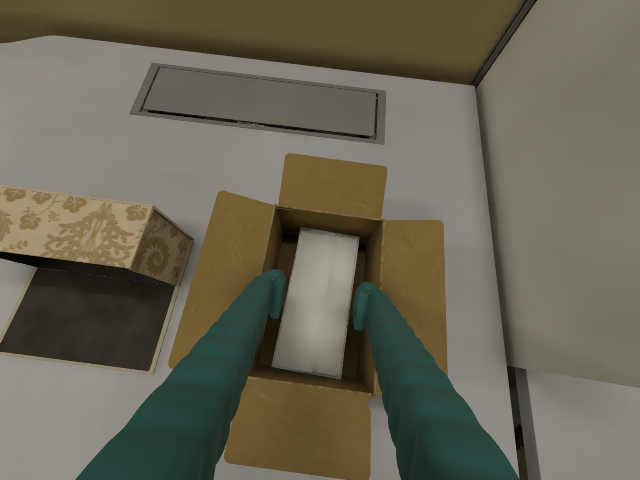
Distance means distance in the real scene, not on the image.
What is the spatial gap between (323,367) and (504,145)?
48.8 centimetres

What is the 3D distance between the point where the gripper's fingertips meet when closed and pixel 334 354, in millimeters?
101

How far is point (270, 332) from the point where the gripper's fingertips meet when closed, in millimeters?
144

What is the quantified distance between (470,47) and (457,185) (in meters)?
0.300

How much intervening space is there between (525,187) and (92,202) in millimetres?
608

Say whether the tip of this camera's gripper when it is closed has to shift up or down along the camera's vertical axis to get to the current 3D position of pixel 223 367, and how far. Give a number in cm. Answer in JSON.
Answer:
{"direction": "up", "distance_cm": 1.8}

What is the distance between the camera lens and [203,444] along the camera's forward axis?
69 mm

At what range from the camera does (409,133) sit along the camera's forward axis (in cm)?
53.6

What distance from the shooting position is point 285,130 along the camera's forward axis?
52.4cm

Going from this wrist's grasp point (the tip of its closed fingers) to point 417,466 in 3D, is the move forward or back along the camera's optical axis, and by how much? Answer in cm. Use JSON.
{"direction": "back", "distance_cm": 21.6}

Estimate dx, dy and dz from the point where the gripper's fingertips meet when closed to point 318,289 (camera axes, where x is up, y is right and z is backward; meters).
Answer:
(-0.005, -0.001, -0.076)

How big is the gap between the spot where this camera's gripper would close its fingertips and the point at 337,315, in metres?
0.081

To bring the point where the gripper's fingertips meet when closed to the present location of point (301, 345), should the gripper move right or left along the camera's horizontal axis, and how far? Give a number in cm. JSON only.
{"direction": "left", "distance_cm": 2.3}

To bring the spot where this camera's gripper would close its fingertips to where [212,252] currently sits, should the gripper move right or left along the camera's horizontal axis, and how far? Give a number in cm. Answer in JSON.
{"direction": "left", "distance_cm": 12.1}

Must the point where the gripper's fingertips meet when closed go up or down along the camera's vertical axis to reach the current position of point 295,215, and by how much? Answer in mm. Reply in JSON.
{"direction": "up", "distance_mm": 99}

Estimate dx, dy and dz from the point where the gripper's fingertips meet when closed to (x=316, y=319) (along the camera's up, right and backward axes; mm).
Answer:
(-43, -4, -63)

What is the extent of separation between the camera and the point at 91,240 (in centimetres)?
30.7

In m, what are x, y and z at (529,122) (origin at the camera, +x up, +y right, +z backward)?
(0.188, 0.335, -0.424)

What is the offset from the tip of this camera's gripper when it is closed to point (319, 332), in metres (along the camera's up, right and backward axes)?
(-0.059, 0.000, -0.058)

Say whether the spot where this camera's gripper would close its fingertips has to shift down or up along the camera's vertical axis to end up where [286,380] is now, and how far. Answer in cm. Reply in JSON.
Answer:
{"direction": "down", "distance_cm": 8.9}
